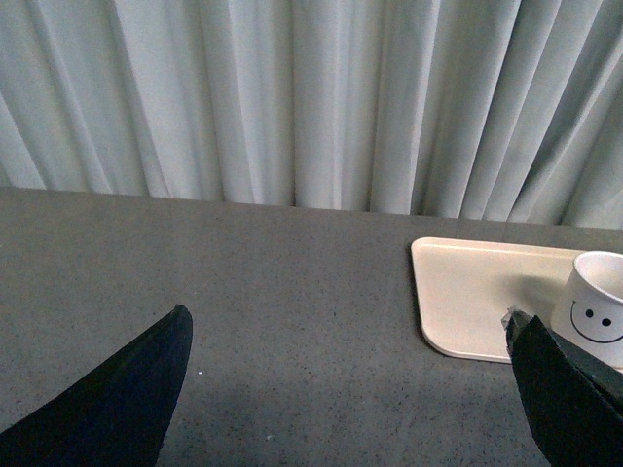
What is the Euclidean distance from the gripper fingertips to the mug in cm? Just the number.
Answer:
37.5
